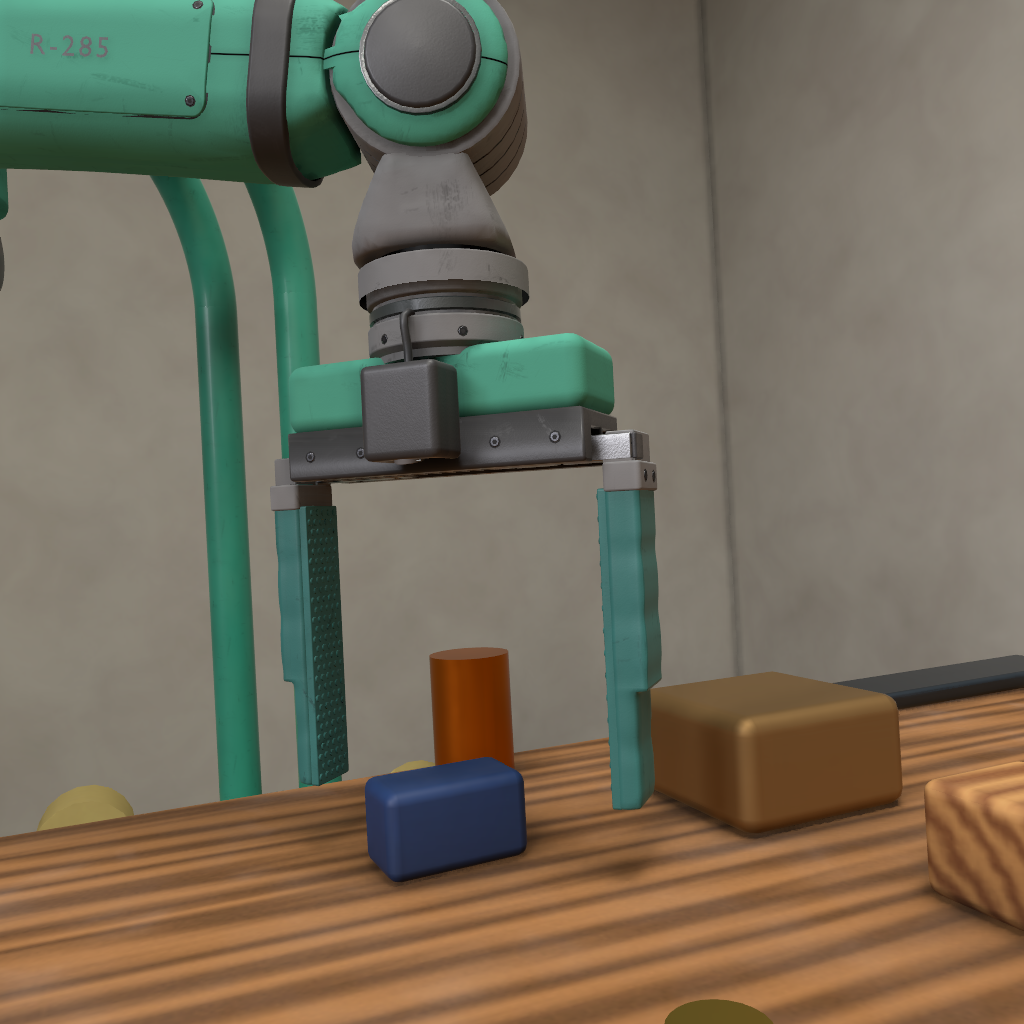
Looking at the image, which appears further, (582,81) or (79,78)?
(582,81)

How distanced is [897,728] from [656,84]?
4080 millimetres

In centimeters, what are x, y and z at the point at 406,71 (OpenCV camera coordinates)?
(-3.9, -16.2, 33.3)

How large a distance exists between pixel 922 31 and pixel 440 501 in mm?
2300

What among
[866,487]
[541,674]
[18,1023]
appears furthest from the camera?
[541,674]

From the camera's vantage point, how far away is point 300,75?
0.346 m

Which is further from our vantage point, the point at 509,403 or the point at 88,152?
the point at 88,152

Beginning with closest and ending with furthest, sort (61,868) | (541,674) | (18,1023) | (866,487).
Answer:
1. (18,1023)
2. (61,868)
3. (866,487)
4. (541,674)

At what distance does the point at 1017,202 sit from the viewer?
2.684 meters

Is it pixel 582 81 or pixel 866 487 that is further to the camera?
pixel 582 81

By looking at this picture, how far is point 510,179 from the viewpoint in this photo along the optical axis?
144.24 inches

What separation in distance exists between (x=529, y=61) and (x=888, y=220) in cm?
160.1

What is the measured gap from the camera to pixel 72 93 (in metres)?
0.354

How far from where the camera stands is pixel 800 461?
11.800 feet

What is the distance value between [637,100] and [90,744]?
333.5 cm

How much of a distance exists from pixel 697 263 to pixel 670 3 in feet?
3.776

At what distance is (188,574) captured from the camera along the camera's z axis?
10.297 ft

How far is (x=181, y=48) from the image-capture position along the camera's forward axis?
35.0 centimetres

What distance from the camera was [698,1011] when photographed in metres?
0.187

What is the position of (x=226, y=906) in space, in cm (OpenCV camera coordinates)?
(-10.6, 14.7, 33.6)

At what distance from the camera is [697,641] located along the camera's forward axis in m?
3.949

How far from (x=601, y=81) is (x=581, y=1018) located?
13.502ft

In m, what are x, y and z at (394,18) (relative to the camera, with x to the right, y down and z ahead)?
(-0.043, -0.182, 0.334)
